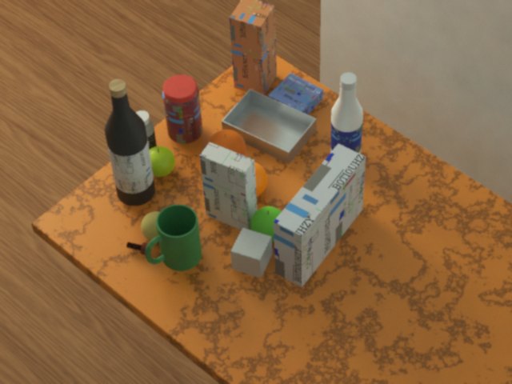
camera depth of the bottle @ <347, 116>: 228 cm
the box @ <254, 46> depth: 242 cm
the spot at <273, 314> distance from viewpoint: 219 cm
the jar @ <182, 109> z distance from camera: 237 cm
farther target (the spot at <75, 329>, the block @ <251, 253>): the spot at <75, 329>
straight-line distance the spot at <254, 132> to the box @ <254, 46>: 18 cm
